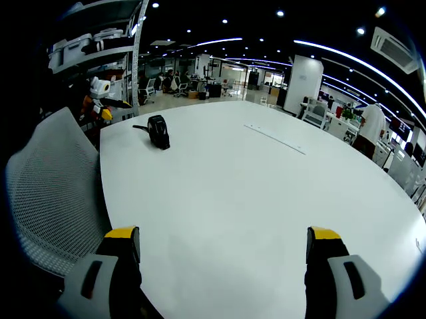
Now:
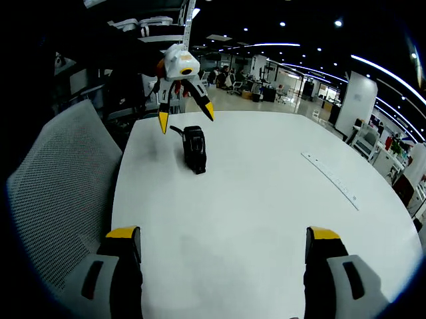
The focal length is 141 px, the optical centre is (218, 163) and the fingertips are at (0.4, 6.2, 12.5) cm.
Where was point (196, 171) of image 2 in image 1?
[163, 148]
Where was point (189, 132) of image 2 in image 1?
[153, 120]
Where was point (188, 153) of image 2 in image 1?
[155, 136]
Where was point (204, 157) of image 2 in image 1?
[167, 136]
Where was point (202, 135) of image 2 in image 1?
[163, 120]
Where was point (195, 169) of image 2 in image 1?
[162, 147]
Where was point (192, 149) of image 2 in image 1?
[157, 131]
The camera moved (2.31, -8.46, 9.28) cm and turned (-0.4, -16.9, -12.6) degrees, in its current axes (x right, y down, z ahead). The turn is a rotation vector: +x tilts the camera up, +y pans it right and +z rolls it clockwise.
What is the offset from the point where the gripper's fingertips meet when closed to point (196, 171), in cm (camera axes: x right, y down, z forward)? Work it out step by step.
Same point in image 1: (163, 148)
Lens distortion: small
With the camera's turn undone = (163, 148) rotated by (0.4, 16.9, 12.6) degrees = (211, 141)
Shift in y = 141 - 171 = -30 px
Pixels from centre = 141 - 163 = -22 px
Depth = (focal length · move down - pixels from centre · move ahead) / shift = (141 · (-8.46) - (-22) · 9.28) / (-30) = (-1192.86 - (-204.16)) / (-30) = -988.7 / (-30) = 33.0 cm
Right of the camera ≈ -5.0 cm
Down from the camera ≈ 2.0 cm
Offset = (right, down, depth) - fingertips = (-5.0, 2.0, 33.0) - (0.4, 6.2, 12.5) = (-5.4, -4.2, 20.5) cm
Between the fingers? no
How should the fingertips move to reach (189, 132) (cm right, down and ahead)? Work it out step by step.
Same point in image 1: (153, 120)
Lens distortion: too large to triangulate
Depth ≈ 31.4 cm
Right of the camera ≈ -6.6 cm
Down from the camera ≈ -7.0 cm
Offset = (right, down, depth) - fingertips = (-6.6, -7.0, 31.4) - (0.4, 6.2, 12.5) = (-7.0, -13.2, 18.9) cm
Between the fingers? no
